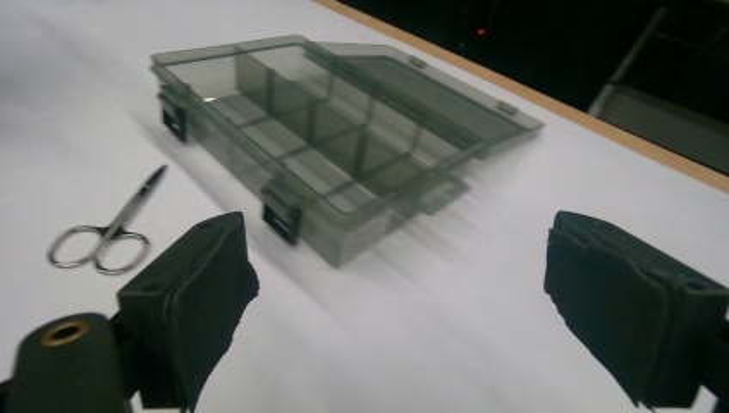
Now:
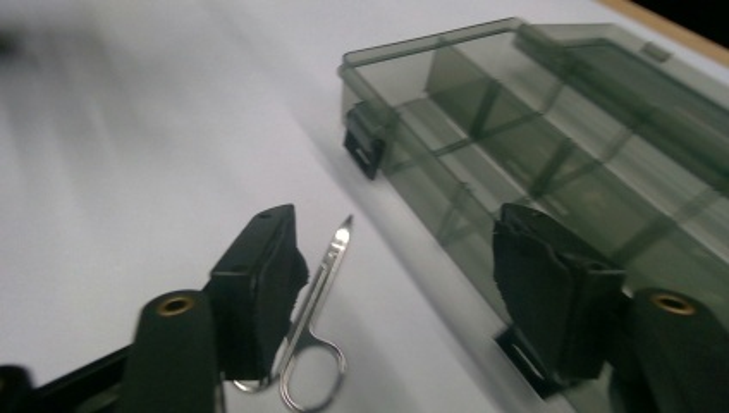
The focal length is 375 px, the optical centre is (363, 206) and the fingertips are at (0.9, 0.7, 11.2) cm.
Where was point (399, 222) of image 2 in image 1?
[206, 168]
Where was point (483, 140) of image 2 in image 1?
[280, 117]
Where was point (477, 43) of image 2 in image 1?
[270, 53]
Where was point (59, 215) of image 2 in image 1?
out of view
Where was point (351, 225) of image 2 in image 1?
[165, 170]
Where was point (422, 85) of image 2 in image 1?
[230, 83]
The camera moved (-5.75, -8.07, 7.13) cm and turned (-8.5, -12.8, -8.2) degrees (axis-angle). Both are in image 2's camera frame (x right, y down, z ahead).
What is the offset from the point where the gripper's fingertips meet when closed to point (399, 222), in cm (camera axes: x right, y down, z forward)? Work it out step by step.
Match in image 1: (206, 168)
Lens distortion: small
Without the rotation = (206, 168) rotated by (8.5, 12.8, 8.2) degrees = (305, 99)
Shift in y = 99 − 222 = -123 px
Pixels from centre = 99 − 206 = -107 px
Depth = (focal length × move down − pixels from centre × move ahead) / shift = (375 × (-8.07) − (-107) × 7.13) / (-123) = (-3026.25 − (-762.91)) / (-123) = -2263.34 / (-123) = 18.4 cm
Right of the camera = (x − centre x) × depth / focal length = (399 − 363) × 18.4 / 375 = 1.8 cm
Down from the camera = (y − centre y) × depth / focal length = (222 − 206) × 18.4 / 375 = 0.8 cm
Offset = (right, down, depth) − fingertips = (1.8, 0.8, 18.4) − (0.9, 0.7, 11.2) = (0.9, 0.1, 7.2) cm
Between the fingers? no
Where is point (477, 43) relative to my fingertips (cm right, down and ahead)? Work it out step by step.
Match in image 1: (270, 53)
Lens distortion: small
Without the rotation = (270, 53) rotated by (8.5, 12.8, 8.2) degrees = (380, -18)
Shift in x = 380 − 477 = -97 px
Pixels from centre = 380 − 363 = 17 px
Depth = (focal length × move right − pixels from centre × move ahead) / shift = (375 × (-5.75) − 17 × 7.13) / (-97) = (-2156.25 − 121.21) / (-97) = -2277.46 / (-97) = 23.5 cm
Right of the camera = (x − centre x) × depth / focal length = (477 − 363) × 23.5 / 375 = 7.1 cm
Down from the camera = (y − centre y) × depth / focal length = (43 − 206) × 23.5 / 375 = -10.2 cm
Offset = (right, down, depth) − fingertips = (7.1, -10.2, 23.5) − (0.9, 0.7, 11.2) = (6.2, -10.9, 12.3) cm
Between the fingers? no
